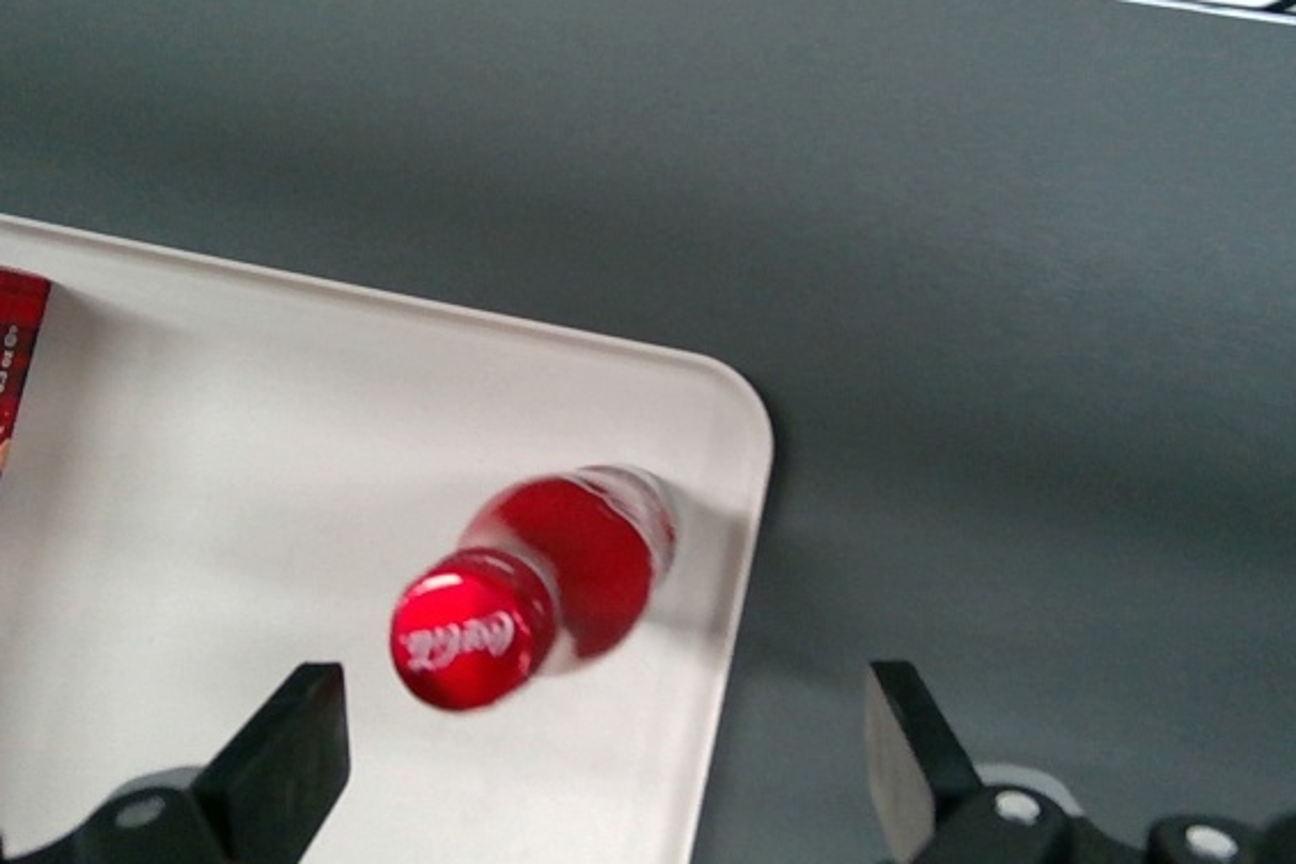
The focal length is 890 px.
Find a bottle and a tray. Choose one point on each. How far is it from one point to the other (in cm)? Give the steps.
Bottle: at (547, 578), depth ≈ 16.6 cm
Tray: at (253, 448), depth ≈ 35.4 cm
Difference in the image plane ≈ 14.1 cm
Depth difference = 35.4 - 16.6 = 18.8 cm
Distance = sqrt(difference in the image plane^2 + depth difference^2) = sqrt(14.1^2 + 18.8^2) = 23.5 cm
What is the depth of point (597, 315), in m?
0.347
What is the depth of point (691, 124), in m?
0.351
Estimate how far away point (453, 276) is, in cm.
35.3
